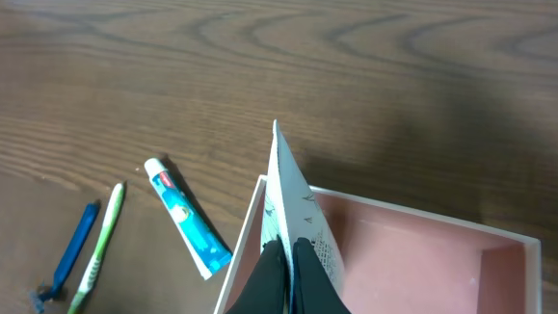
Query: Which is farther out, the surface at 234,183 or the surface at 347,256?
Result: The surface at 234,183
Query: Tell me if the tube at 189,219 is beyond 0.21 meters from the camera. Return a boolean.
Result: True
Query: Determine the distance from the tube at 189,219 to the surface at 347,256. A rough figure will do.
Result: 0.16 meters
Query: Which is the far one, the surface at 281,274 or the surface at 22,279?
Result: The surface at 22,279
